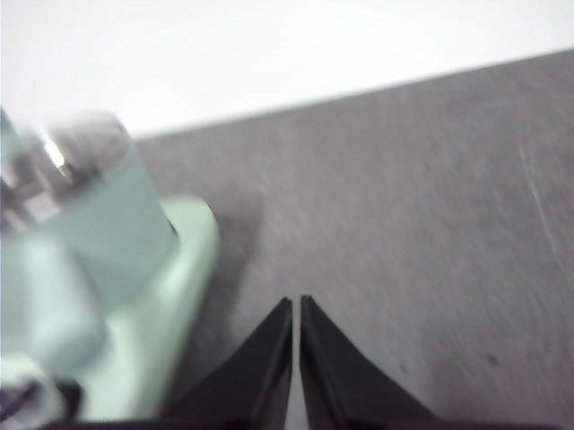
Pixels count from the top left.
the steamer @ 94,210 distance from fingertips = 17 centimeters
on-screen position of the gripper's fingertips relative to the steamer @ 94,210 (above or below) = below
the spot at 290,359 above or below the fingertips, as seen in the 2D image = below
